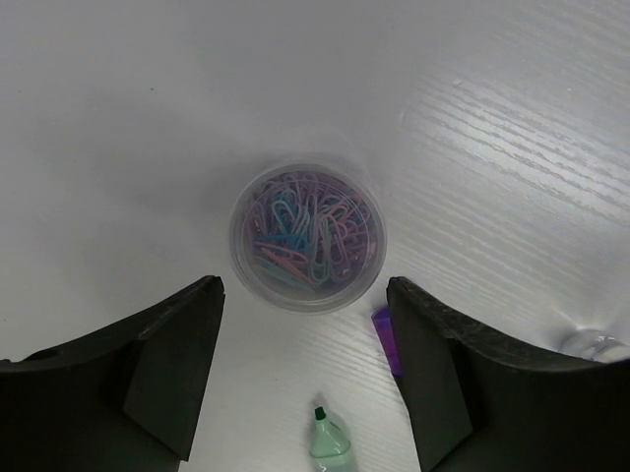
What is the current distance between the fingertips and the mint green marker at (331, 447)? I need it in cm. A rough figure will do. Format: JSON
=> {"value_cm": 11}
